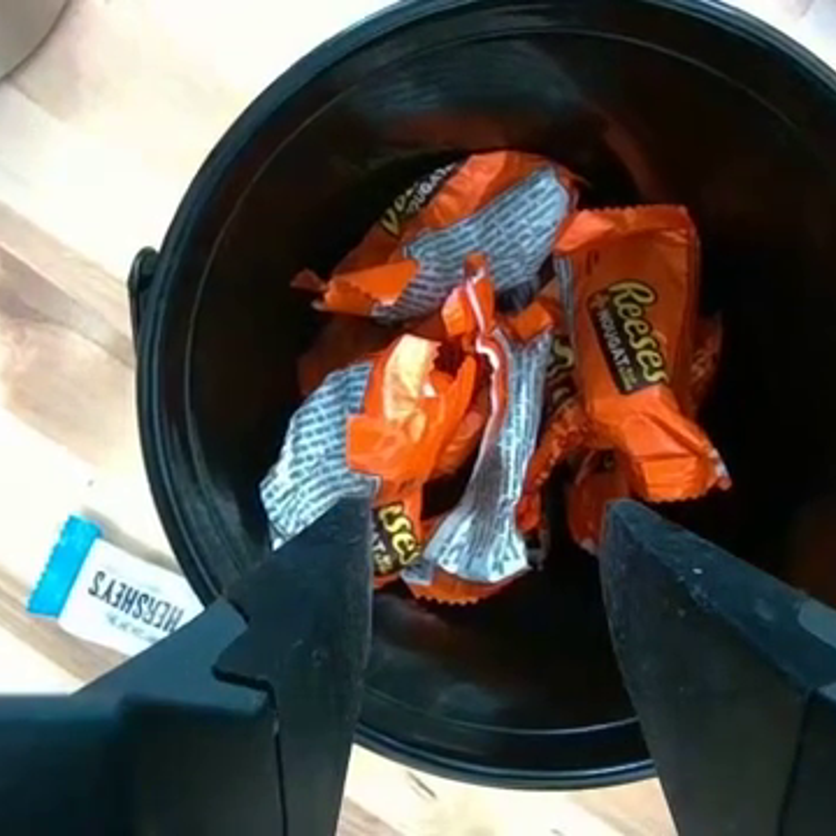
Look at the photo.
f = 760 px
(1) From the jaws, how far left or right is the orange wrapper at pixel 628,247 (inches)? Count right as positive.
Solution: +1.6
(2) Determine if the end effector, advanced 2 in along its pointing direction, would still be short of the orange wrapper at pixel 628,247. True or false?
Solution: True.
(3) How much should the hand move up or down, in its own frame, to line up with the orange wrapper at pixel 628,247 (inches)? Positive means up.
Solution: +1.0
